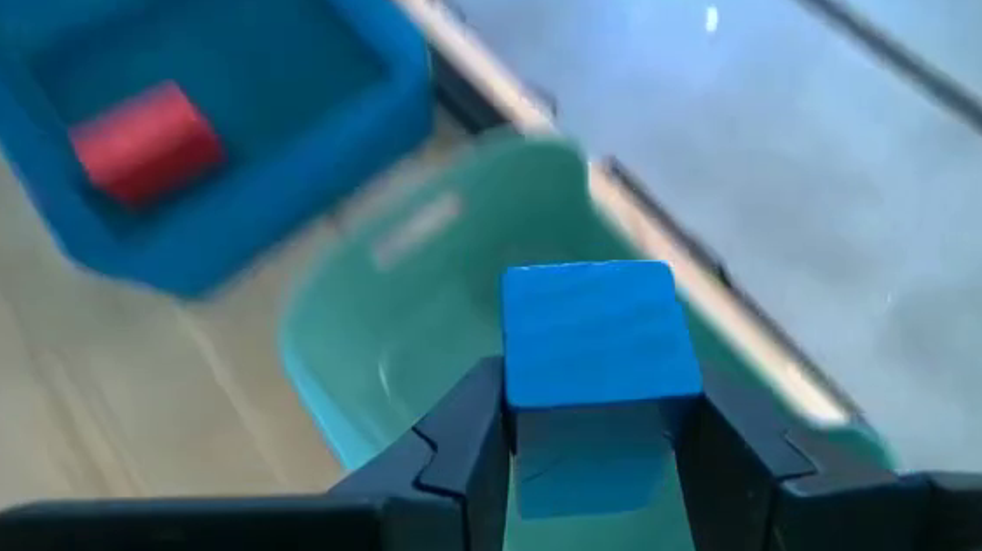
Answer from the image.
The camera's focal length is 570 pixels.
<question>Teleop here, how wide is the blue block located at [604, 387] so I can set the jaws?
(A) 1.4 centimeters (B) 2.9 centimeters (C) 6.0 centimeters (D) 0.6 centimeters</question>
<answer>B</answer>
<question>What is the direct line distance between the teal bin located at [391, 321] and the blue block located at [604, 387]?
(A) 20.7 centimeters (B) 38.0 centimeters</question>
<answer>A</answer>
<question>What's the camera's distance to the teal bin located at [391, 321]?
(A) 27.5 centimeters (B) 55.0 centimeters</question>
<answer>A</answer>
